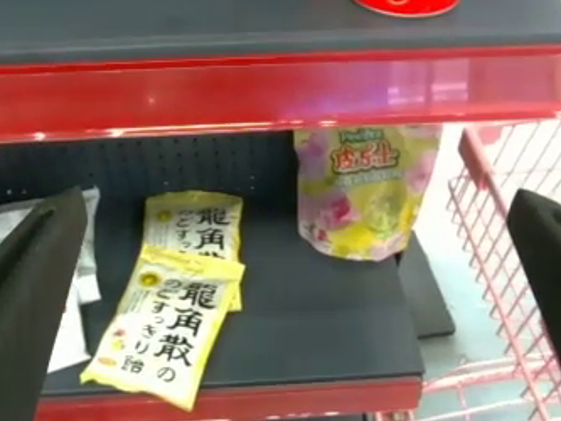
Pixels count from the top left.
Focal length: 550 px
> distance camera the yellow packet at (179, 302)
(Unit: cm)
63.8cm
> Under 30cm from the camera, the spot at (113, 160)?
nope
> Does the spot at (437, 332) or the spot at (347, 374) sit farther from the camera?
the spot at (437, 332)
> Range to the spot at (251, 399)? (Unit: cm)
60.5cm
> Depth estimate for the spot at (469, 202), please. (Unit: cm)
60.3cm
> From this vantage point, how far off is the spot at (512, 410)? (Unit: cm)
107.4cm
> Depth of the spot at (283, 10) from the viewer? (Unit: cm)
31.9cm
